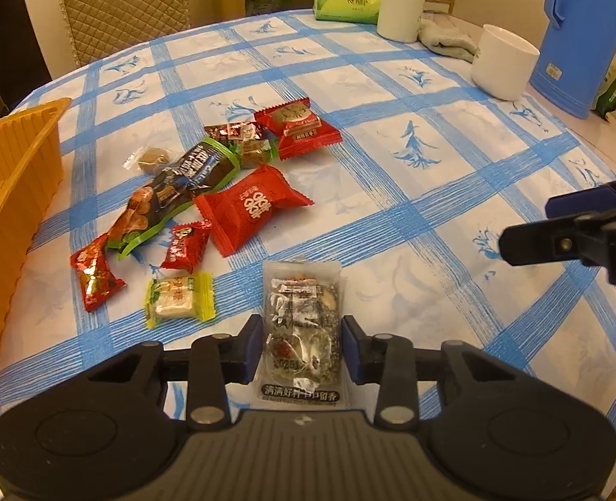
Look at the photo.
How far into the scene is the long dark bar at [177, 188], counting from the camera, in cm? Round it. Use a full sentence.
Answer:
From where the picture was taken, the long dark bar at [177, 188] is about 20 centimeters away.
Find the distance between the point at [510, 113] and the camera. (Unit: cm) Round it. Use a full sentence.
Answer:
The camera is separated from the point at [510, 113] by 31 centimeters.
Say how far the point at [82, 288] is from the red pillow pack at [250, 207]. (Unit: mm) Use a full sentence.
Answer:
The distance from the point at [82, 288] to the red pillow pack at [250, 207] is 120 millimeters.
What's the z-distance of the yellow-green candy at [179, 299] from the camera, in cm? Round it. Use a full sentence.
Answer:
Seen from the camera, the yellow-green candy at [179, 299] lies at a depth of 17 centimeters.
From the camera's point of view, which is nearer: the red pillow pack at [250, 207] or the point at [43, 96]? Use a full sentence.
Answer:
The red pillow pack at [250, 207] and the point at [43, 96] differ in depth, and the closer of them is the red pillow pack at [250, 207].
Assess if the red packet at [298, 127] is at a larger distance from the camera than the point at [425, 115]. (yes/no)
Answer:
No.
